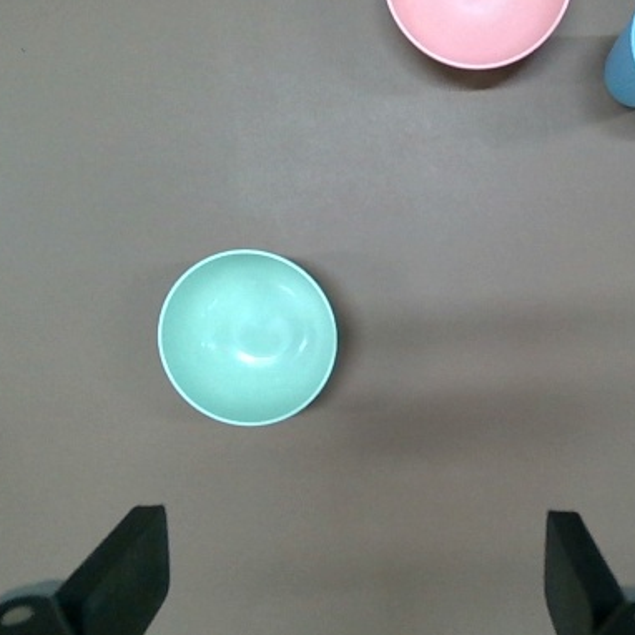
Query: I need to know whether the green bowl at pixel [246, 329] is less than 20 cm from the hand's fingertips. True or false?
Result: false
